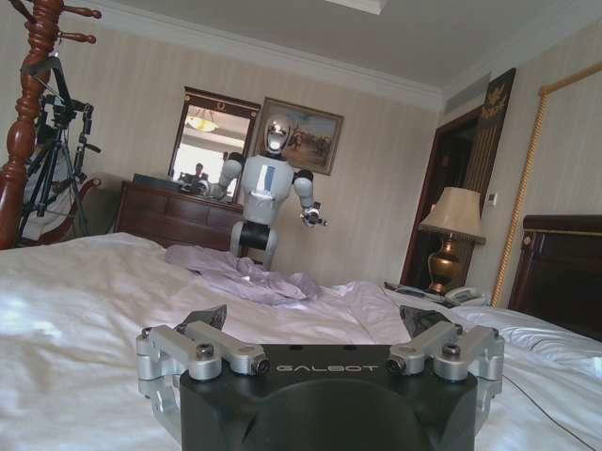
Between point (524, 368) and point (332, 184), the one closer to the camera is point (524, 368).
The distance from the camera to point (146, 36) is 3.54m.
Point (507, 213) lies at roughly 2.30m from the camera.
As far as I can tell, point (86, 247) is 1.29m from the camera.
The scene depth at point (327, 106) is 3.68m.
